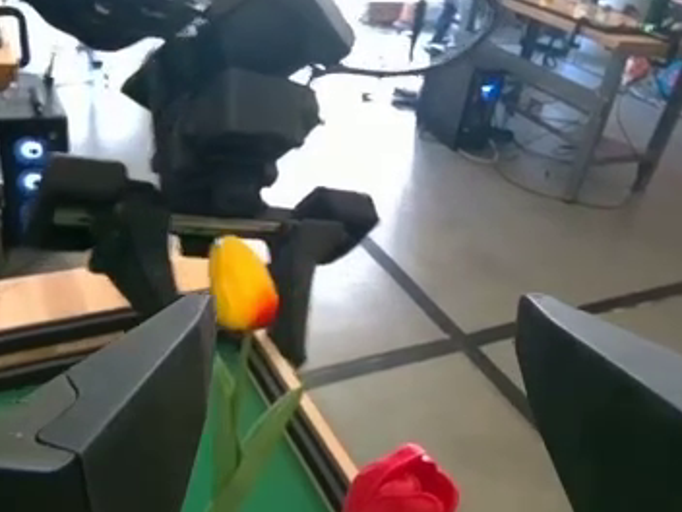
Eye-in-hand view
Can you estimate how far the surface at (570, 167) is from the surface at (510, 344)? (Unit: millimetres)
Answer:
1576 mm
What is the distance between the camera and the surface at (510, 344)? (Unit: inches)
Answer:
85.1 in
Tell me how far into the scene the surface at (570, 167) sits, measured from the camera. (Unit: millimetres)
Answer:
3371 mm
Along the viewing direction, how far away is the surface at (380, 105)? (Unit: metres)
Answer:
4.015 m
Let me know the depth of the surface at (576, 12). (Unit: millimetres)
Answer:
3120 mm
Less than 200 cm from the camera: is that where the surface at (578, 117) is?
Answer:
No
